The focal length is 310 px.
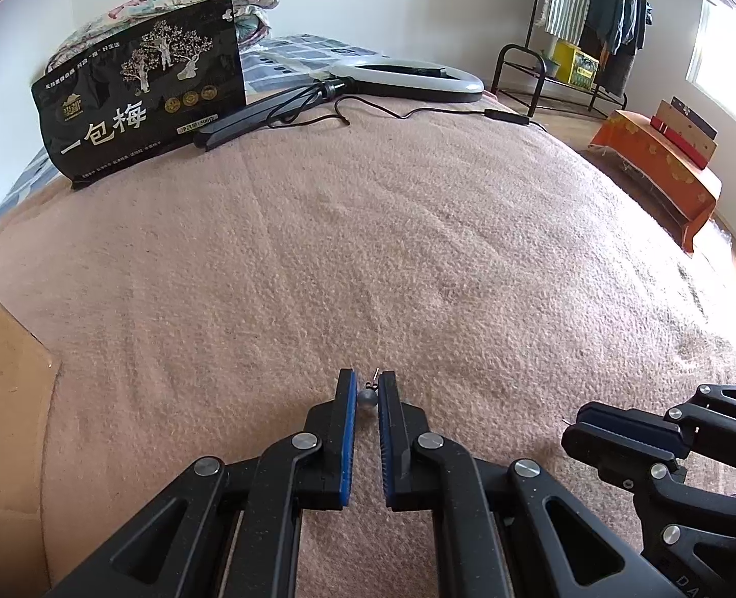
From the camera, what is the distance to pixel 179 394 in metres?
0.12

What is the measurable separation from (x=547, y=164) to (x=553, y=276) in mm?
179

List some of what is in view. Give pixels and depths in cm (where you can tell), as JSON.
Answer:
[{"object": "small grey bead earring", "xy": [366, 398], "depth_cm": 12.4}, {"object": "cardboard box", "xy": [1, 417]}, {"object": "ring light", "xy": [410, 80]}, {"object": "orange-covered bench", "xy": [665, 172]}, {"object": "black snack bag", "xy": [144, 90], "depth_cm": 19.9}, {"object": "pink blanket", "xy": [364, 243], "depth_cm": 18.2}]

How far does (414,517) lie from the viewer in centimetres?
9.9

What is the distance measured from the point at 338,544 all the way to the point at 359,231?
0.17m

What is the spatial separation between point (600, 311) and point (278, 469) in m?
0.20

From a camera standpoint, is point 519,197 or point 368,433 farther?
point 519,197

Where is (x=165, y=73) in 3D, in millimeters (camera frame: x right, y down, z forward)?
(-197, -221, 199)

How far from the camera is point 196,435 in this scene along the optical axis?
0.363 ft

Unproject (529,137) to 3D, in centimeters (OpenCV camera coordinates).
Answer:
(20.3, -20.3, 32.1)

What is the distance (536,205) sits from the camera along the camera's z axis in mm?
225

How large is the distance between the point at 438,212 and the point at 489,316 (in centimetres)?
8.5

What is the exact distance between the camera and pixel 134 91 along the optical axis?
0.632ft

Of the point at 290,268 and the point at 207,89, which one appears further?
the point at 207,89

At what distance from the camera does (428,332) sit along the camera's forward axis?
14.9cm

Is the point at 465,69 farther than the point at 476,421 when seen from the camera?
Yes

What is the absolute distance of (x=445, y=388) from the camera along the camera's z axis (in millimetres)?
132

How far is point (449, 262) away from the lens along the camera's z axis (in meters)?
0.18
